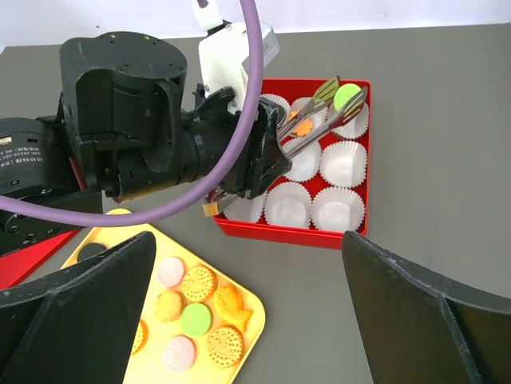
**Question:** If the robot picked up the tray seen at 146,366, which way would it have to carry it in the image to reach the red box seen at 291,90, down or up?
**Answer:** Up.

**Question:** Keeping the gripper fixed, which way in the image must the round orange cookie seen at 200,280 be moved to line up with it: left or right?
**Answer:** Right.

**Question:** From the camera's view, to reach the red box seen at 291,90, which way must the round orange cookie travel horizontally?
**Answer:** Right.

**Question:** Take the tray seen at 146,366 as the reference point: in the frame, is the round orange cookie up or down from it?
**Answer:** Up.

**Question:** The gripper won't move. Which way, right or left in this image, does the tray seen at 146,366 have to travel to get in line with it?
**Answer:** Right.

